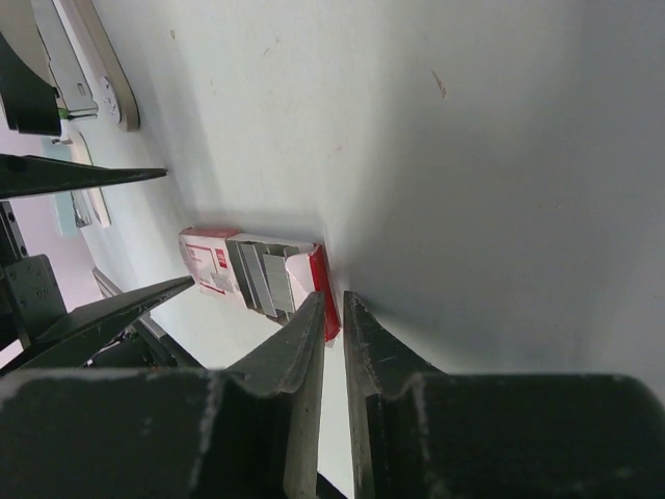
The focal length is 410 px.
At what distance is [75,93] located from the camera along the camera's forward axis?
235 millimetres

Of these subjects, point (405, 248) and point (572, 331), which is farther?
point (405, 248)

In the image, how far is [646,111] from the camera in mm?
63

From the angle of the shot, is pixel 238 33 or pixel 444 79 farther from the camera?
pixel 238 33

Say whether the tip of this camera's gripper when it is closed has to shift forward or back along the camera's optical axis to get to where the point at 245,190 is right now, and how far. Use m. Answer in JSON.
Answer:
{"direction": "forward", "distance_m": 0.025}

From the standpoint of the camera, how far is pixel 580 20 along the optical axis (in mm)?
65

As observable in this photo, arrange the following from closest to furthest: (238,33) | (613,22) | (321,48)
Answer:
(613,22) < (321,48) < (238,33)

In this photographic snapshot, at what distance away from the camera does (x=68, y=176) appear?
198mm

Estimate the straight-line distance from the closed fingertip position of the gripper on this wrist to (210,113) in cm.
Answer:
9.6

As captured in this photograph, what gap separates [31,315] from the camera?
0.205 m

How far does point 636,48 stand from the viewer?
6.1cm

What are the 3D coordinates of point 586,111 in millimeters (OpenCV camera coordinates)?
(43, -24, 69)

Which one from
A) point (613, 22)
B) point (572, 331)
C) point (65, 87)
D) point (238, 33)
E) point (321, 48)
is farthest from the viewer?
point (65, 87)

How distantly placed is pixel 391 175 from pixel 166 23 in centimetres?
13.6

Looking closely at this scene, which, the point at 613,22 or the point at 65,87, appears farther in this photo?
the point at 65,87

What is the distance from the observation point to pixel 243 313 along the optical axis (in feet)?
0.753

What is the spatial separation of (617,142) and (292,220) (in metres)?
0.107

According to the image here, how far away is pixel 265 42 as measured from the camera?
0.128 m

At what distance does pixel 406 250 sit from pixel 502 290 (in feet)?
0.094

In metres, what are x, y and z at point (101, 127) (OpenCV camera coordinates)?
(-0.193, -0.102, 0.328)

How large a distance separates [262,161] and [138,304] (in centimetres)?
12.0

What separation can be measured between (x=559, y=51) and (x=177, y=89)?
0.172 metres

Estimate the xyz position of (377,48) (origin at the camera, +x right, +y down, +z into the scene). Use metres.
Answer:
(0.010, -0.049, 0.096)

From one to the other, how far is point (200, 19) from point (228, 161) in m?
0.055

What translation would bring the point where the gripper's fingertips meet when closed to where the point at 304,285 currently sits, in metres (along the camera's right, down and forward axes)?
(-0.010, -0.005, -0.005)

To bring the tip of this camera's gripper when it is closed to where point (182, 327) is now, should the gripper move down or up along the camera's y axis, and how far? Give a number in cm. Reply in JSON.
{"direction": "down", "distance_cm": 5.2}

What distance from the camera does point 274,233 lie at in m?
0.168
